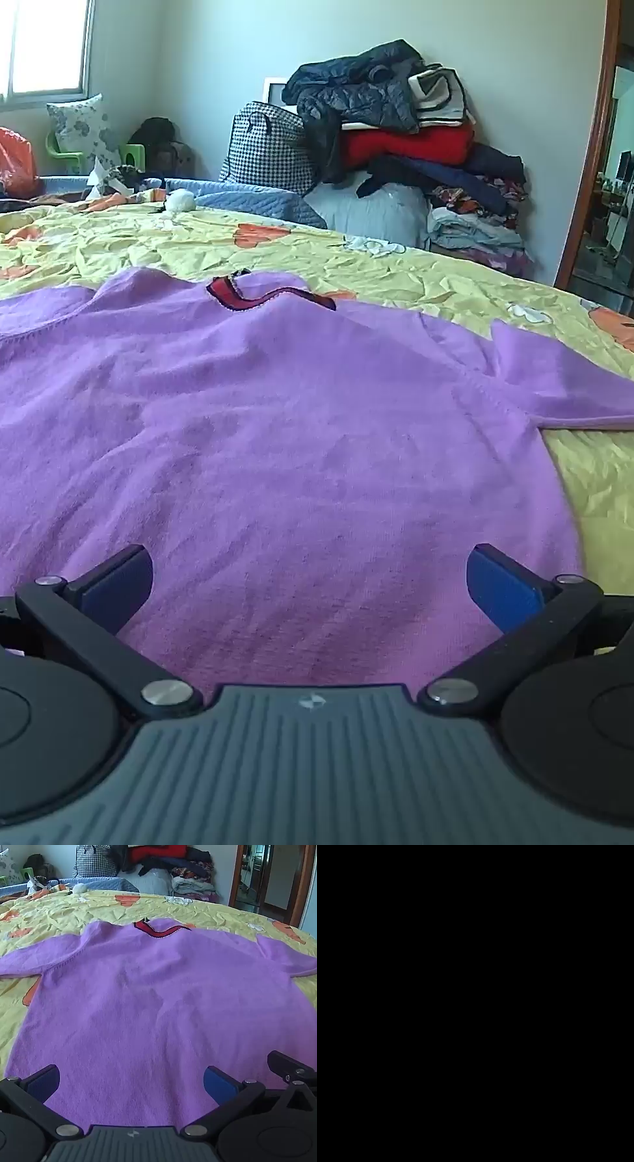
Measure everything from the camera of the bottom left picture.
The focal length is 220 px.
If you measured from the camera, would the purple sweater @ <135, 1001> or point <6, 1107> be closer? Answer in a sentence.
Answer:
Point <6, 1107> sits closer.
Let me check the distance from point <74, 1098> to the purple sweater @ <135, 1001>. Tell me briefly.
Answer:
Roughly 15.5 centimetres in a straight line.
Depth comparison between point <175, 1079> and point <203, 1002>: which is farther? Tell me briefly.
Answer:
Farther: point <203, 1002>
